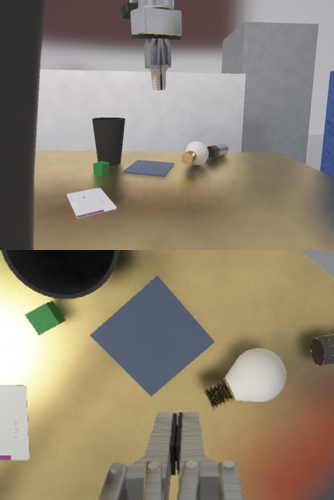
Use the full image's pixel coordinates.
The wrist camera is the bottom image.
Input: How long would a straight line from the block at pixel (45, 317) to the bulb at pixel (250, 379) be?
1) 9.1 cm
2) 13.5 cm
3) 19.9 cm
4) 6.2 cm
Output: 3
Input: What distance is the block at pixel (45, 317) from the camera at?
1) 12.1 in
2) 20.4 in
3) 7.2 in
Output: 1
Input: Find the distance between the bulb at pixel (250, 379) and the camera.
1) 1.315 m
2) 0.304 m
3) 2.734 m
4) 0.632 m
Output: 2
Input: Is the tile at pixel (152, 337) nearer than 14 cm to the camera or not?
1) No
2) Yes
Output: 1
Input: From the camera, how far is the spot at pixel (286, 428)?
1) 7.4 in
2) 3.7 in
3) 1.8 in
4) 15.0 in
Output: 4
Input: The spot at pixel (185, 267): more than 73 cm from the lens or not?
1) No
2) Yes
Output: 1
